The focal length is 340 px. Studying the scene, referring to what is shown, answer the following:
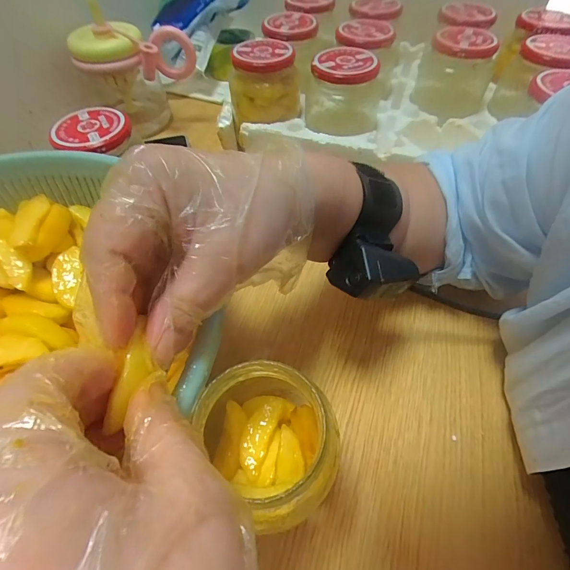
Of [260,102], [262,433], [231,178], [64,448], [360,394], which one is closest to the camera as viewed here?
[64,448]

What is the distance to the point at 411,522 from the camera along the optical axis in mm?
238

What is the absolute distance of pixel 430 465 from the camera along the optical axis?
258mm

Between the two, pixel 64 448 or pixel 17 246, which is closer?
pixel 64 448

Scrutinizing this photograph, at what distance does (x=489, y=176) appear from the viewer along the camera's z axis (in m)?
0.243

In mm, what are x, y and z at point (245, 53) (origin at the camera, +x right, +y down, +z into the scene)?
(-43, -254, 377)

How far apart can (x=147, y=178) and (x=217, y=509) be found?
4.70 inches

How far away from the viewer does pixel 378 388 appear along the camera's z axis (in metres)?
0.292

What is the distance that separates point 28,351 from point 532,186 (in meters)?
0.344

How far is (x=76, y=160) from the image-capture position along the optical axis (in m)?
0.288

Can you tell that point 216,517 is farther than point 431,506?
No

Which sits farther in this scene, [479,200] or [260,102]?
[260,102]

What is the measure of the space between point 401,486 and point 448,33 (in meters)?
0.468

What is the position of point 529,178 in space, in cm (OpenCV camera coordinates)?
(15.7, -6.9, 22.1)

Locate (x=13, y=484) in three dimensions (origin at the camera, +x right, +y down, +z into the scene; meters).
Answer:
(-0.057, 0.042, 0.072)

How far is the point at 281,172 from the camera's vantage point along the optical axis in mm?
172

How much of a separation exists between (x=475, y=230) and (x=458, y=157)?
0.214ft

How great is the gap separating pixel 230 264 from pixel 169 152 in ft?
0.173

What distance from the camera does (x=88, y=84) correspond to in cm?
51.1

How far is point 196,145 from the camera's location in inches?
20.20

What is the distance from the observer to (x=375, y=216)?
0.231 metres

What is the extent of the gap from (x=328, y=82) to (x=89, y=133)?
233 millimetres

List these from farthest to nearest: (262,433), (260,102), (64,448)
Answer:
(260,102) > (262,433) > (64,448)
